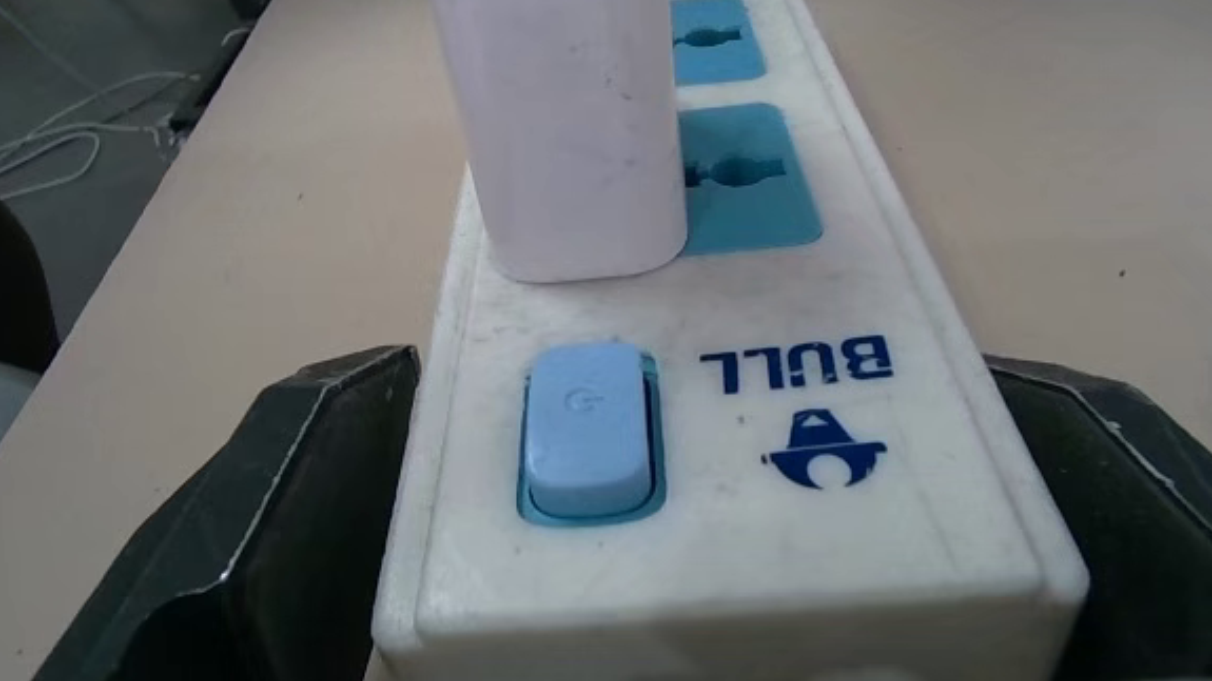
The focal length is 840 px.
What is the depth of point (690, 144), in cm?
10.9
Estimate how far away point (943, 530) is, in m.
0.07
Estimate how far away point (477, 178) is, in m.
0.09
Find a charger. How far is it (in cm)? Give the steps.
Pixel: (544, 39)
Opposite edges: (438, 39), (671, 21)
Apparent size = √((671 - 438)² + (39 - 21)²) = 234 px
Physical size ≈ 2.2 cm
Distance from the camera = focal length × physical size / apparent size = 840 × 2.2 / 234 = 7.9 cm
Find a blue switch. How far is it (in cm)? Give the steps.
Pixel: (587, 431)
Opposite edges: (523, 433), (652, 433)
Apparent size = 652 - 523 = 129 px
Physical size ≈ 1.1 cm
Distance from the camera = focal length × physical size / apparent size = 840 × 1.1 / 129 = 7.2 cm
